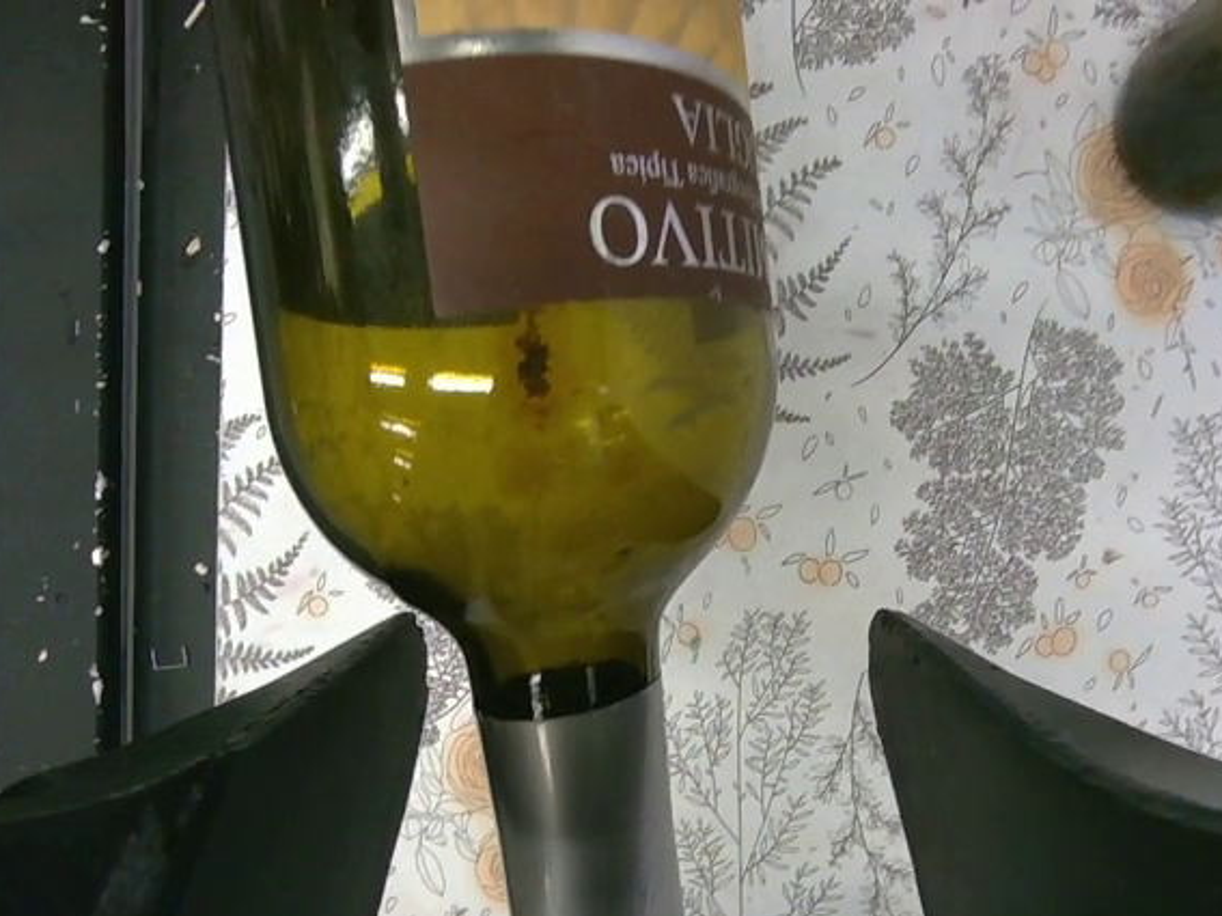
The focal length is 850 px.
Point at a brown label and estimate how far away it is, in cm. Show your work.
Pixel: (580, 177)
Opposite edges: (583, 57), (590, 298)
Apparent size = sqrt((590 - 583)^2 + (298 - 57)^2) = 241 px
Actual size: about 2.6 cm
Distance from the camera = focal length * actual size / apparent size = 850 * 2.6 / 241 = 9.2 cm
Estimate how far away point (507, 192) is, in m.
0.091
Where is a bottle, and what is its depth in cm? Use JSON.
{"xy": [498, 199], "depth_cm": 9.1}
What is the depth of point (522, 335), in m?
0.095
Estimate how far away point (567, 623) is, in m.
0.113
